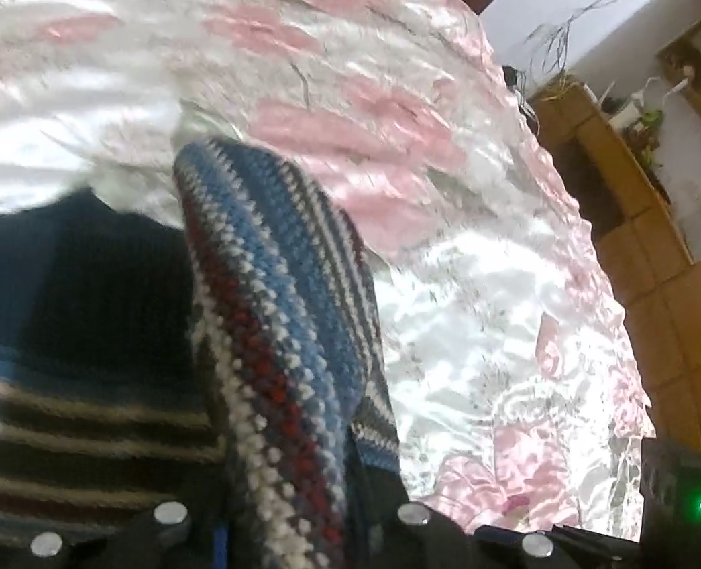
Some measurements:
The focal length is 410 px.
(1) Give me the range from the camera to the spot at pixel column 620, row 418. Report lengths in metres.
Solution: 0.525 m
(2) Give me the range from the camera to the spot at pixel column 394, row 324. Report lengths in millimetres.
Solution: 336 mm
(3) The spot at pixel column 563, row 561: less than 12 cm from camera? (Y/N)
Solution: Y
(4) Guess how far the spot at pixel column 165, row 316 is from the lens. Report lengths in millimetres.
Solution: 206 mm
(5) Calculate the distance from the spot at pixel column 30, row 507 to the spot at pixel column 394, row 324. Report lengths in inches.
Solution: 11.2 in
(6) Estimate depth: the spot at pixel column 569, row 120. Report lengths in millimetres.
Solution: 1775 mm
